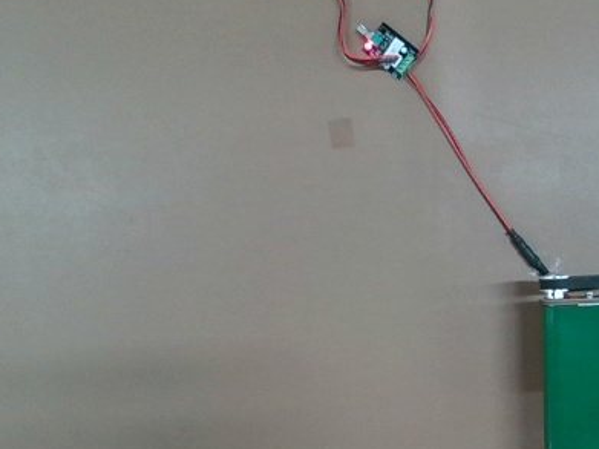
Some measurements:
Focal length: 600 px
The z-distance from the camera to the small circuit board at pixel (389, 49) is 60 centimeters.
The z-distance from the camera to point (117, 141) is 65 centimeters.
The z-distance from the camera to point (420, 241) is 61 centimeters.
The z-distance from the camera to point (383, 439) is 61 centimeters.
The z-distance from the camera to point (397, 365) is 61 centimeters.
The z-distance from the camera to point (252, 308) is 63 centimeters.
